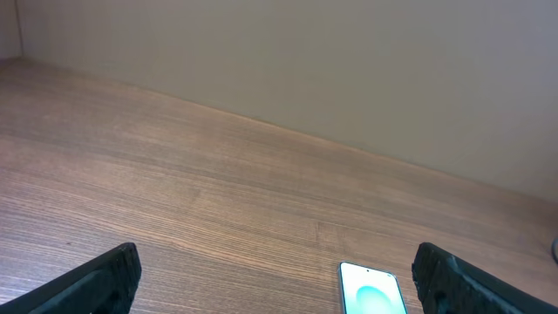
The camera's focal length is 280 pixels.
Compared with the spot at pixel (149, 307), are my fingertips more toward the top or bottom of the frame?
top
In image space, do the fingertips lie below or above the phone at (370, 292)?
above
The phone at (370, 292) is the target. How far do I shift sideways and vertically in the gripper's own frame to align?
10.1 centimeters to the right, then 19.6 centimeters down
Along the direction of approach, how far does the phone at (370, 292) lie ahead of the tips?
14.1 centimeters
